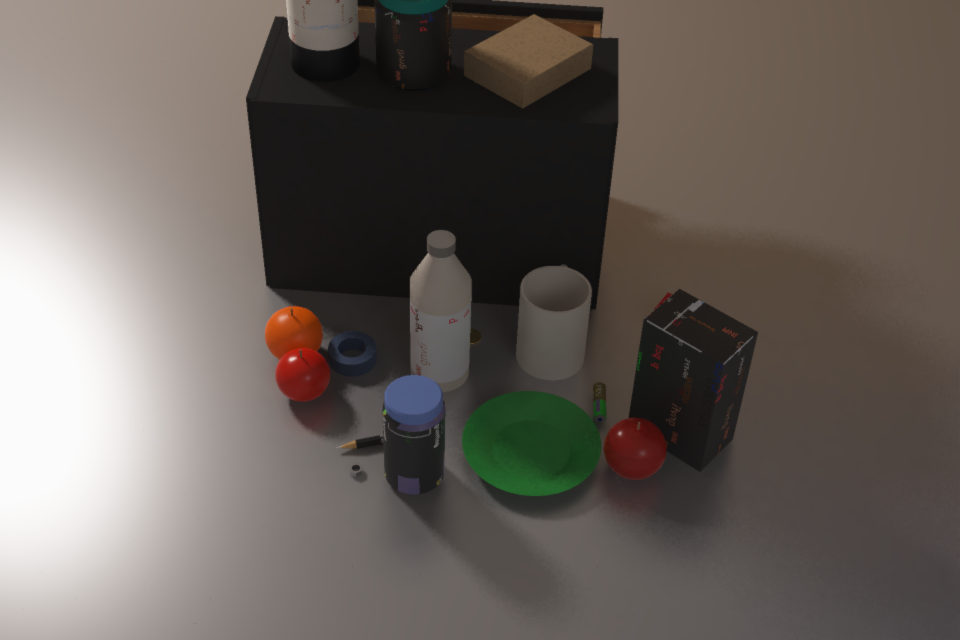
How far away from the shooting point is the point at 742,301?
1.62 m

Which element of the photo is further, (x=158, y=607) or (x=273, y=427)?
(x=273, y=427)

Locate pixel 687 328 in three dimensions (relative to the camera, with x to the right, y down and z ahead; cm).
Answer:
(20.9, 0.9, 134.7)

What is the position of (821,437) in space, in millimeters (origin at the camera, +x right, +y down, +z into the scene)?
(375, 129, 1465)

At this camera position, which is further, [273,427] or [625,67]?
[625,67]

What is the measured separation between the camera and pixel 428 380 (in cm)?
134.1

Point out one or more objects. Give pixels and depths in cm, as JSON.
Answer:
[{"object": "battery", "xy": [599, 402], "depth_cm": 147.4}, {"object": "plate", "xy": [531, 443], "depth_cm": 144.1}]

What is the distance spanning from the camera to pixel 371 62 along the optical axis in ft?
4.90

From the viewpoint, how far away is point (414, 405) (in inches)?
51.78

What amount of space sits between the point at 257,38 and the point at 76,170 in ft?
1.29

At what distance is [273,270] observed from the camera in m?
1.60

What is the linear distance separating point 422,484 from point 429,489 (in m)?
0.01

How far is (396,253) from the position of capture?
5.130 feet

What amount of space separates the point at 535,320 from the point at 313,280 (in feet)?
0.98

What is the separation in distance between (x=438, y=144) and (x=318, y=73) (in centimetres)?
15.2

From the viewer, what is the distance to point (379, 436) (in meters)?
1.44

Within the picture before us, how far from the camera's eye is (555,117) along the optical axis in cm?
142.4

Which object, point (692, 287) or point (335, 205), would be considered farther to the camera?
point (692, 287)
